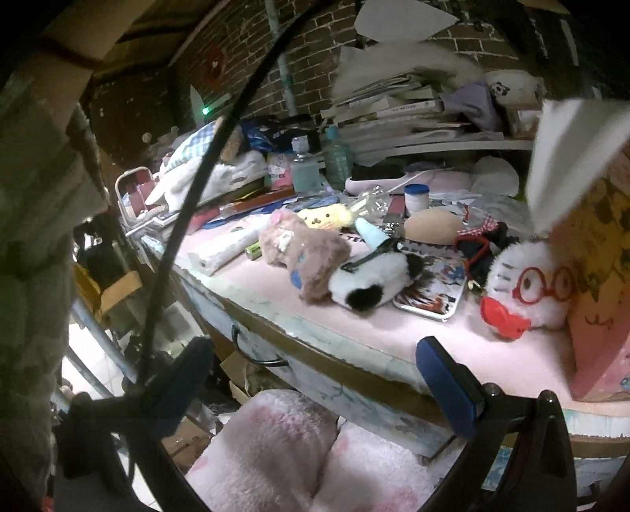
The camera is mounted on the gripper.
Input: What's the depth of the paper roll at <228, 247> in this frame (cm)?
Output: 24.7 centimetres, roughly.
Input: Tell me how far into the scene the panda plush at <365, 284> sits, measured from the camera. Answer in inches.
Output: I'd estimate 5.4 inches.
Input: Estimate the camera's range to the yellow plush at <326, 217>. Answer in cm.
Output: Roughly 24.8 centimetres from the viewpoint.
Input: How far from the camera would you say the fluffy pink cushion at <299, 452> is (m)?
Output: About 0.236 metres from the camera.
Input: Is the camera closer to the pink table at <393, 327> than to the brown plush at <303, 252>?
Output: Yes.
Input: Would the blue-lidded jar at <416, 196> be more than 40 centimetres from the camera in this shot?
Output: No.
